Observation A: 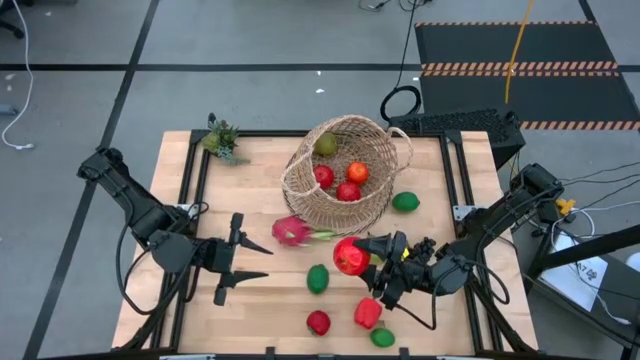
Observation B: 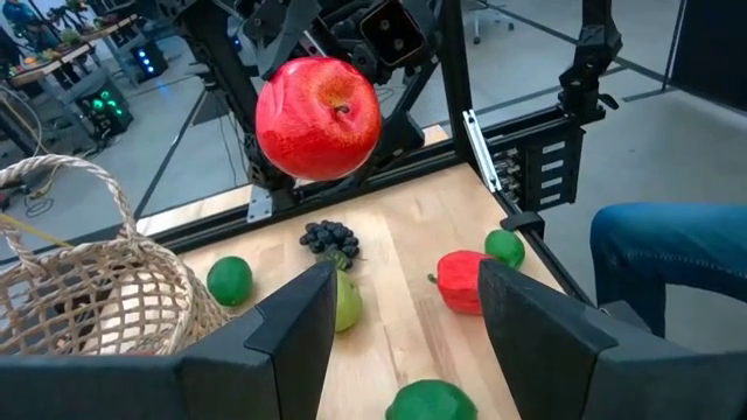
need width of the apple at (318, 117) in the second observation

Around 7.8 centimeters, I'd say.

